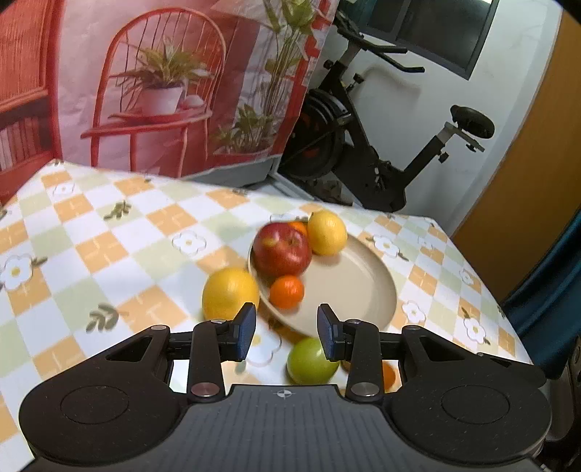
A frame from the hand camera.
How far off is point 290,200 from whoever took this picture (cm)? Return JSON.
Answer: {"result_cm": 48.3}
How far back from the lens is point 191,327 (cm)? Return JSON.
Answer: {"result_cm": 24.8}
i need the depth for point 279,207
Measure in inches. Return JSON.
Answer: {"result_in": 17.7}
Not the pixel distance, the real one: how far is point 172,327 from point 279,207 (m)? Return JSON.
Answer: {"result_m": 0.272}
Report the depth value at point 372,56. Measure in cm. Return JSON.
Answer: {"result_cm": 117.3}
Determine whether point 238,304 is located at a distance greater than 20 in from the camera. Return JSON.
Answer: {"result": false}
